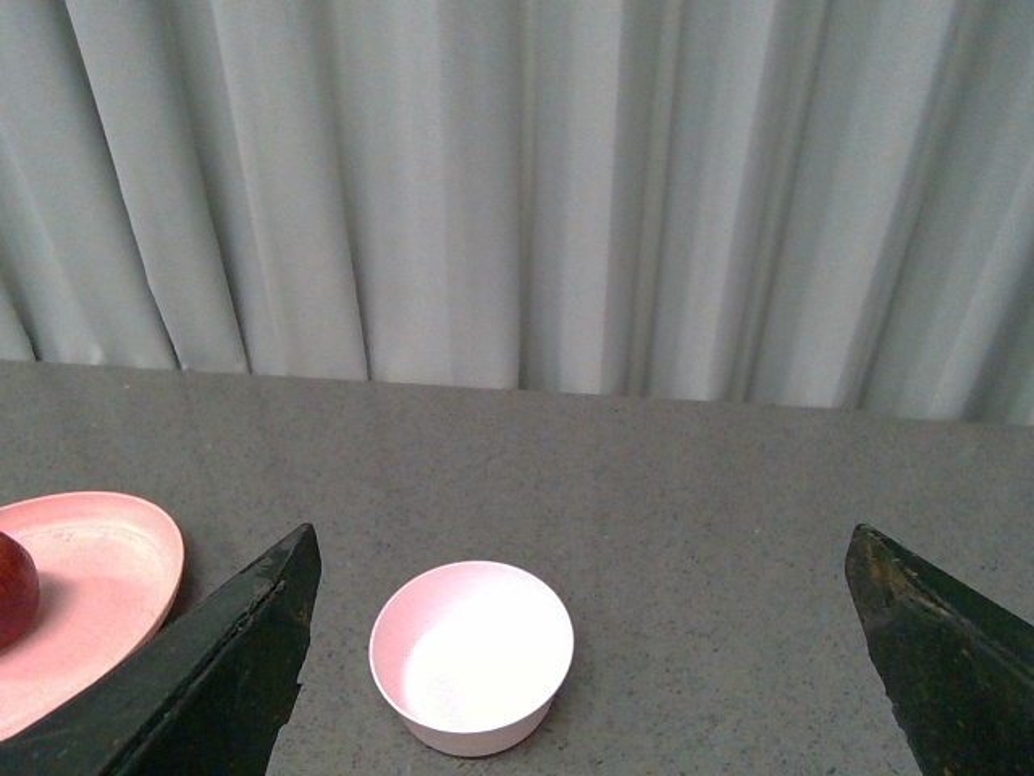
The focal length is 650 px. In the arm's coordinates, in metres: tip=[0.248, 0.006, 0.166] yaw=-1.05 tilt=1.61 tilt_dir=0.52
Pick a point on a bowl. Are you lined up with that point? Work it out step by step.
Bowl: at (472, 655)
Where the gripper would land if it went straight down: below the picture
Offset right in the picture ≈ -0.046 m
Offset up in the picture ≈ 0.218 m
Picture right, in the arm's axes = (cos(yaw), sin(yaw)) = (cos(-1.05), sin(-1.05)) = (0.498, -0.867)
Picture up, in the arm's axes = (-sin(yaw), cos(yaw)) = (0.867, 0.498)
Move = offset right · picture right + offset up · picture up = -0.046 · (0.498, -0.867) + 0.218 · (0.867, 0.498) = (0.166, 0.148) m
Goal = tip + move = (0.248, 0.006) + (0.166, 0.148) = (0.414, 0.154) m
Length of the move = √(0.166² + 0.148²) = 0.222 m
Lined up (within 0.02 m)? 0.222 ≥ 0.02, so no
